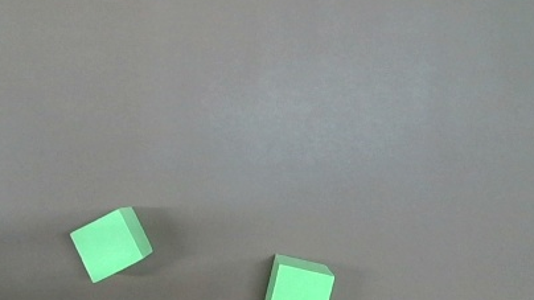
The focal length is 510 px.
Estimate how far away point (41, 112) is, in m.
0.595
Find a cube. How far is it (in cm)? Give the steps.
Pixel: (300, 283)
Opposite edges: (268, 285), (330, 299)
Apparent span = sqrt((330 - 268)**2 + (299 - 285)**2) = 64 px
Real span ~ 6.7 cm
Distance from the camera = focal length * real span / apparent span = 510 * 6.7 / 64 = 53.4 cm
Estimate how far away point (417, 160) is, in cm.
58.9
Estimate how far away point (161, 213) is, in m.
0.596
